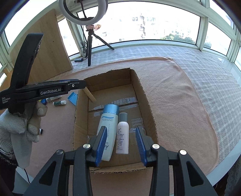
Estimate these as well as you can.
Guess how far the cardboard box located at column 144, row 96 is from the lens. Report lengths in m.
approx. 0.210 m

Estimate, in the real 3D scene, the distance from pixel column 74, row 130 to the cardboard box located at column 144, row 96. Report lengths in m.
approx. 0.179 m

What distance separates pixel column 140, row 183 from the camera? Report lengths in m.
approx. 0.159 m

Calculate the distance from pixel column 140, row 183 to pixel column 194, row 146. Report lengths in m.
approx. 0.173 m

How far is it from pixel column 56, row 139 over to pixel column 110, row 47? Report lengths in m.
approx. 0.540 m

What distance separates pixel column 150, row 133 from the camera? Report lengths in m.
approx. 0.193 m

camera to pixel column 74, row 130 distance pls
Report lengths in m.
approx. 0.186 m

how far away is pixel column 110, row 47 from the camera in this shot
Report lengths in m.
approx. 0.479 m

